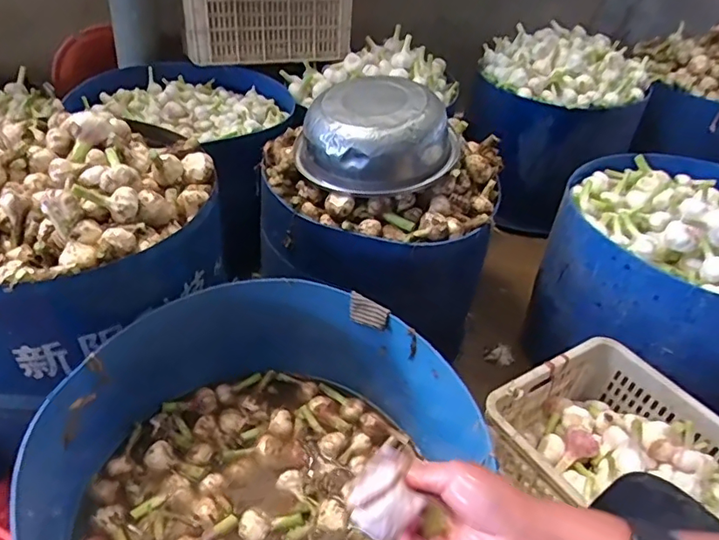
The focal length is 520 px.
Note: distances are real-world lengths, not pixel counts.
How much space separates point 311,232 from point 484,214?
0.371 m

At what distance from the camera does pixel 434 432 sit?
899 mm

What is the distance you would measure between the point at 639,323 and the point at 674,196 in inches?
14.31

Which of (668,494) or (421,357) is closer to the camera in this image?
(668,494)

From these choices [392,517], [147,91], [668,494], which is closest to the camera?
[392,517]

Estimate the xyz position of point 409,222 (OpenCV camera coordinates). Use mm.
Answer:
(102, -99, 1098)

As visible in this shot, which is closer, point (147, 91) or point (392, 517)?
point (392, 517)

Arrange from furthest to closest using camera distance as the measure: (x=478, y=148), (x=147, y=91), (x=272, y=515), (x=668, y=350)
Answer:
(x=147, y=91), (x=478, y=148), (x=668, y=350), (x=272, y=515)

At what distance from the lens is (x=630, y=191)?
4.303 ft

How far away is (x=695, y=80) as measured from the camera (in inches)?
71.30

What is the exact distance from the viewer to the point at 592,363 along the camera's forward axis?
1.159m

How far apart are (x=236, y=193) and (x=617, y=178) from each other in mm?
1006

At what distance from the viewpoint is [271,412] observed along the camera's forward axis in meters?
0.983

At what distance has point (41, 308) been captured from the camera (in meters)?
0.727

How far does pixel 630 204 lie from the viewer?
1.283 metres

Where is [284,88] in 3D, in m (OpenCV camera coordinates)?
(-0.248, -0.594, 1.705)

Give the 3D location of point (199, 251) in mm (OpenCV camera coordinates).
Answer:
(-286, -33, 913)

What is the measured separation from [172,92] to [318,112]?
0.836m

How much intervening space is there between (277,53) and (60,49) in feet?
2.932

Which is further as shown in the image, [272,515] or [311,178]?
[311,178]

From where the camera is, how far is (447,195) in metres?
1.129

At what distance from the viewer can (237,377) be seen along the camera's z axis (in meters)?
1.052

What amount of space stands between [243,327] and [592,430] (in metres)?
0.728
